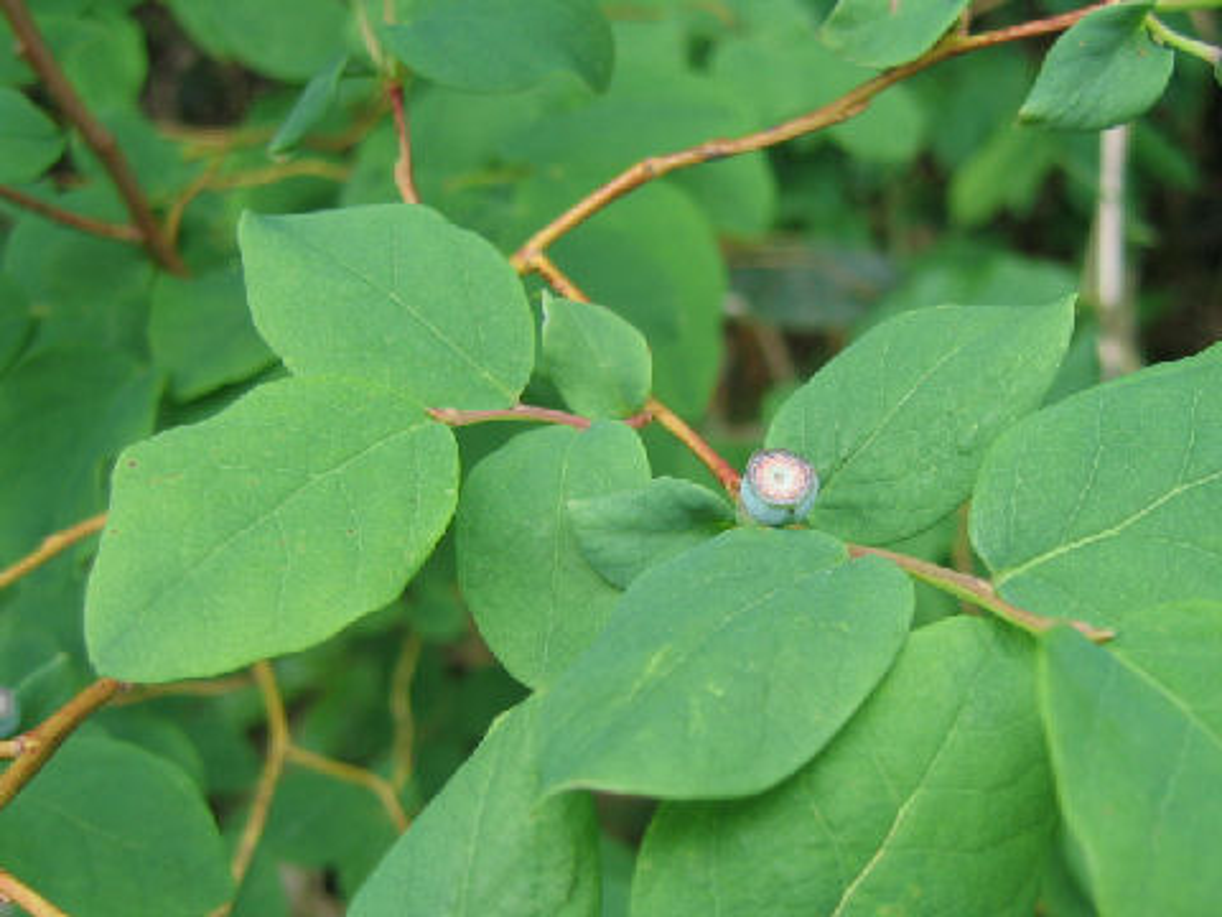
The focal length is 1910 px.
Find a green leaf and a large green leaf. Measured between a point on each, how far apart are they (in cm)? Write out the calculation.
Green leaf: at (266, 528), depth ≈ 18.6 cm
Large green leaf: at (726, 668), depth ≈ 17.1 cm
Difference across the image ≈ 4.6 cm
Depth difference = 18.6 - 17.1 = 1.5 cm
Straight-line distance = √(difference across the image² + depth difference²) = √(4.6² + 1.5²) = 4.8 cm
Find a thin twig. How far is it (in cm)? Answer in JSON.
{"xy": [978, 594], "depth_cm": 18.3}
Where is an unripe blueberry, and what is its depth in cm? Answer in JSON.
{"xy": [777, 487], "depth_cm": 19.2}
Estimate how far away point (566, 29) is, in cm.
25.2
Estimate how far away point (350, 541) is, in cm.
18.7
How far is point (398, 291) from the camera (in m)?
0.210
